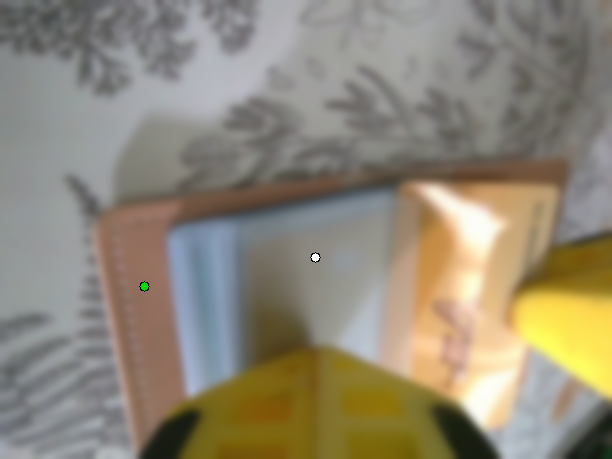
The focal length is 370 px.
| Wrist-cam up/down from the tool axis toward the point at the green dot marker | up |
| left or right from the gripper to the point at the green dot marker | left |
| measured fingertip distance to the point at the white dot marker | 29 millimetres |
